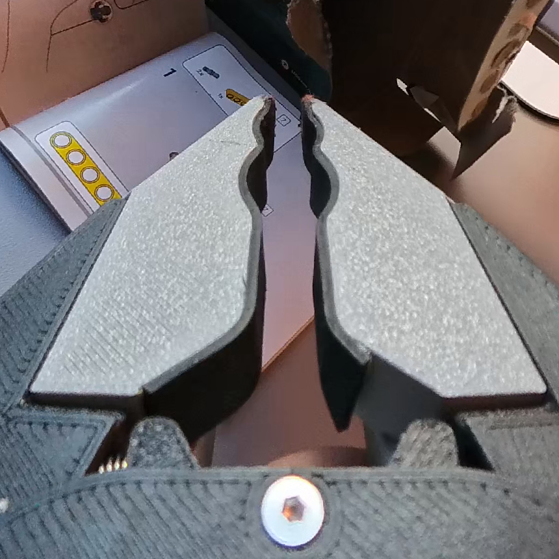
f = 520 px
**Question:** Which one's further back, point 233,261 or point 191,504?
**Answer:** point 233,261

**Question:** Which one's further back, point 13,17 or point 502,263?
**Answer:** point 13,17

**Question:** Which one's further back, point 498,474 or point 119,170?
**Answer:** point 119,170

**Question:** depth from camera for point 456,489
Give it in millimetres. Just the number.
**Answer:** 58

**Question:** How far would I have to move to get from point 456,489 to point 502,263 in a straight line (millimetres)? Just the number.
**Answer:** 39

**Question:** How far is point 13,17 to point 233,261 (millimetres)? Just the number.
**Answer:** 144

